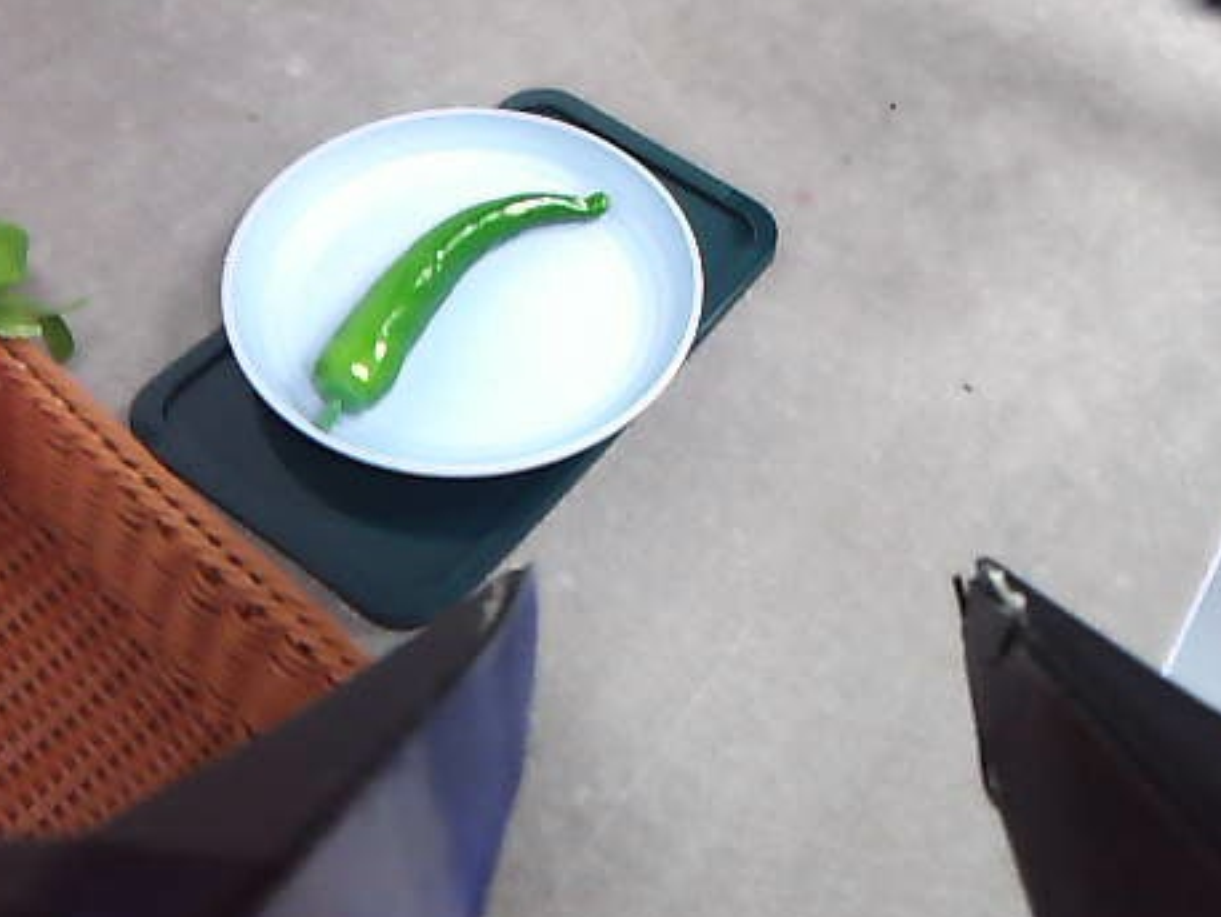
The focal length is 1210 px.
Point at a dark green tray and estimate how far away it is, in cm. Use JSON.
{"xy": [398, 542], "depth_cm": 47.1}
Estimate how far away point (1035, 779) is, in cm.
10.9
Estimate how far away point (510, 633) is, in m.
0.117
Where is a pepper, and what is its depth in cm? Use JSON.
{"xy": [355, 369], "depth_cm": 49.2}
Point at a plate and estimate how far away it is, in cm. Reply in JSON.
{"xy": [563, 331], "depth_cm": 53.9}
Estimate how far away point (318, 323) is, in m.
0.526
